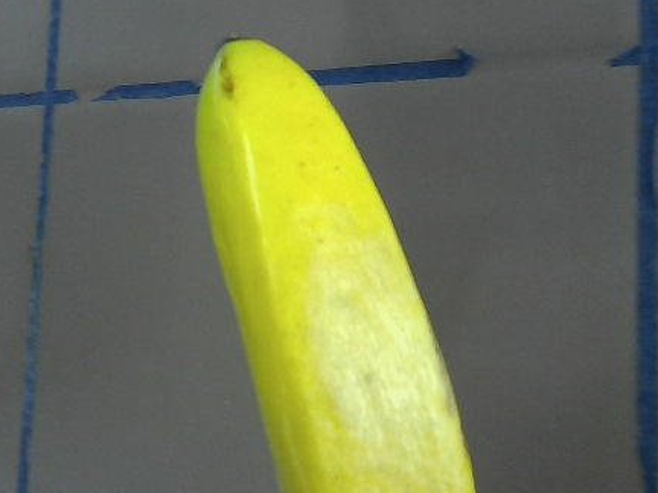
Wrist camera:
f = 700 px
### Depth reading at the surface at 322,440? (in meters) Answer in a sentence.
In this image, the depth of the surface at 322,440 is roughly 0.125 metres.

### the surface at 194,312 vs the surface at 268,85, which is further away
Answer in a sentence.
Of the surface at 194,312 and the surface at 268,85, the more remote from the camera is the surface at 194,312.

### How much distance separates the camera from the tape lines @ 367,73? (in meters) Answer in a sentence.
The depth of the tape lines @ 367,73 is 0.407 metres.

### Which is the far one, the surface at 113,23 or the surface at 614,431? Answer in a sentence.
Of the pair the surface at 113,23 and the surface at 614,431, the one farther out is the surface at 113,23.

